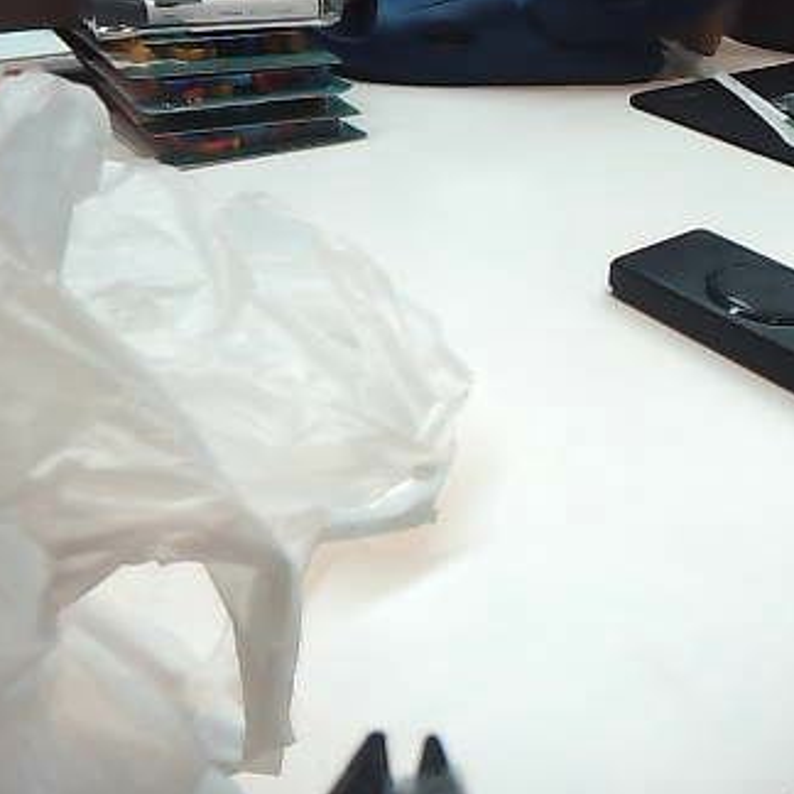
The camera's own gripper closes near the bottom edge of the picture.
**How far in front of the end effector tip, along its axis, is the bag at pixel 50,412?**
That'd be 10.5 cm.

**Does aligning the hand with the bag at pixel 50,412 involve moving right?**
no

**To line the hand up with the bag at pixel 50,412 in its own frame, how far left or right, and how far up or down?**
Move the gripper 7.5 cm to the left and 3.2 cm down.

